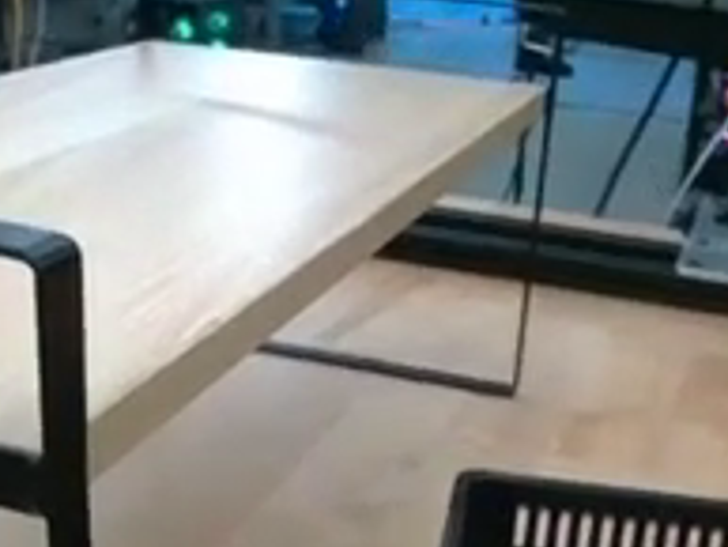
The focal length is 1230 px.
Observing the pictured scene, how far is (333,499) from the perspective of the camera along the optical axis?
1.618 feet

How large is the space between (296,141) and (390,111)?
0.070 m

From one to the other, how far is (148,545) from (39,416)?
276 mm

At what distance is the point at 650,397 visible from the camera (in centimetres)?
61.4

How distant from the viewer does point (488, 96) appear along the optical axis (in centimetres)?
52.2

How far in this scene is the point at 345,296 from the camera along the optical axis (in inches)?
29.02

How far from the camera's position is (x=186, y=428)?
1.816ft

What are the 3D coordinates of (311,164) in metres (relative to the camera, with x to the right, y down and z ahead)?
(-0.017, -0.034, 0.398)

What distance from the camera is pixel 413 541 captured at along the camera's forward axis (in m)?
0.466

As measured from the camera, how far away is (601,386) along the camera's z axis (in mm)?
621

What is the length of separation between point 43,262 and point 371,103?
1.072 feet

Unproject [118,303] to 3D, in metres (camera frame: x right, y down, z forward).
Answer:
(-0.053, 0.007, 0.265)

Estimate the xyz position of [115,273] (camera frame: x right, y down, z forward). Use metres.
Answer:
(-0.058, 0.001, 0.285)

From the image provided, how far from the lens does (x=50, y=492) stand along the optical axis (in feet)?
0.634

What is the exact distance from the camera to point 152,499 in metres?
0.486

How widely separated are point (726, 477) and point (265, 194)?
27.6cm
